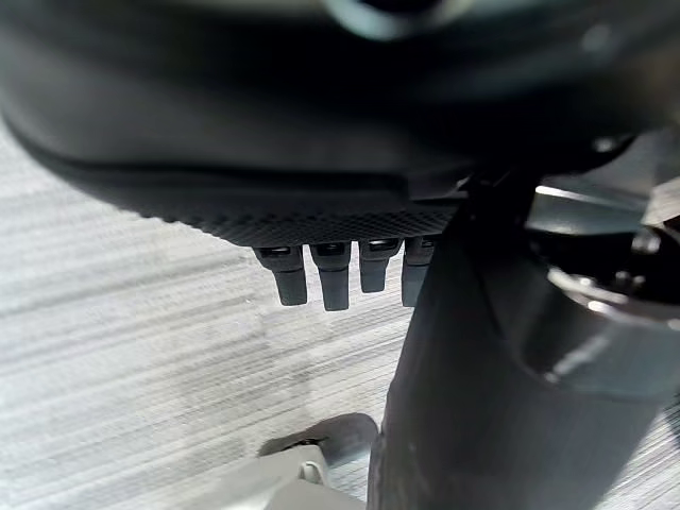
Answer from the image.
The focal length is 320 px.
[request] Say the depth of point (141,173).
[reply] Depth: 6.2 cm.
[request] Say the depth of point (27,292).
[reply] Depth: 46.8 cm.
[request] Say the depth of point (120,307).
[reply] Depth: 48.7 cm.
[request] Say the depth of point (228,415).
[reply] Depth: 49.9 cm.
